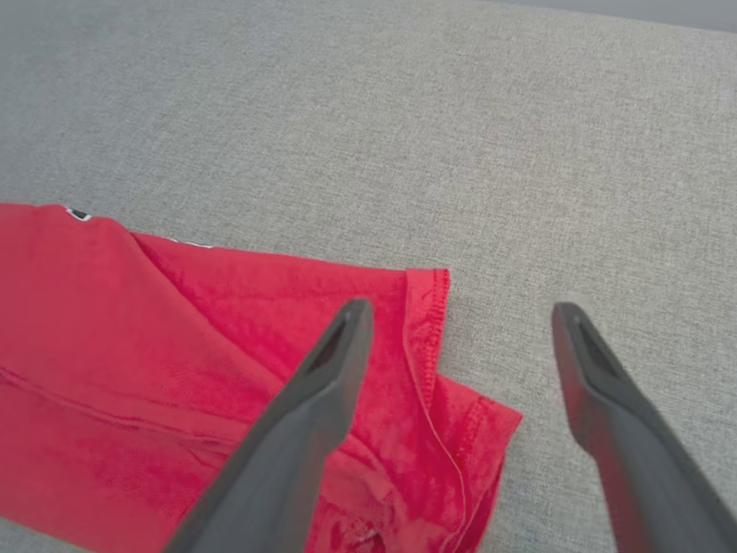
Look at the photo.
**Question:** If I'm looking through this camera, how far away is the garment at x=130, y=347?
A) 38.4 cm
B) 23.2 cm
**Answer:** B

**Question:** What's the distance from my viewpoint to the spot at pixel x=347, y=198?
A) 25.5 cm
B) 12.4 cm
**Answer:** A

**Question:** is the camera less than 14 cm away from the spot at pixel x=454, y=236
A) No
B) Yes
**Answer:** A

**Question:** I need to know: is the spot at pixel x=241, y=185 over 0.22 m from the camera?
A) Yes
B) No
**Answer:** A

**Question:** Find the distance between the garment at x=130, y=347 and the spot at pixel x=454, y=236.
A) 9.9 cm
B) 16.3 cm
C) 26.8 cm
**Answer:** B

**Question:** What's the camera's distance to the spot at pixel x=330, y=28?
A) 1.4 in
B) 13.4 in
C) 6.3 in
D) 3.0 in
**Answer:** B

